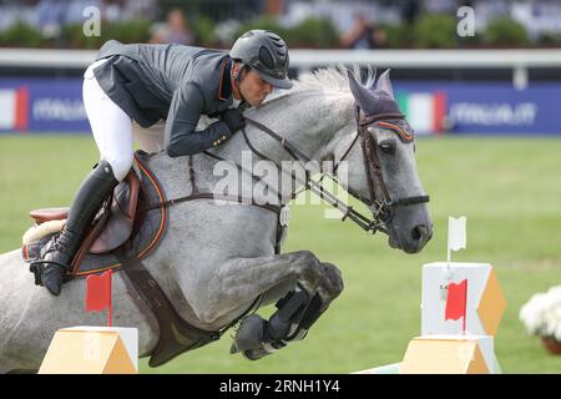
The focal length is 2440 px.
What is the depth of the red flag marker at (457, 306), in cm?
963.3
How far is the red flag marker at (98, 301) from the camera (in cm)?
944.5
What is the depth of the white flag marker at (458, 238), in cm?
1014.8
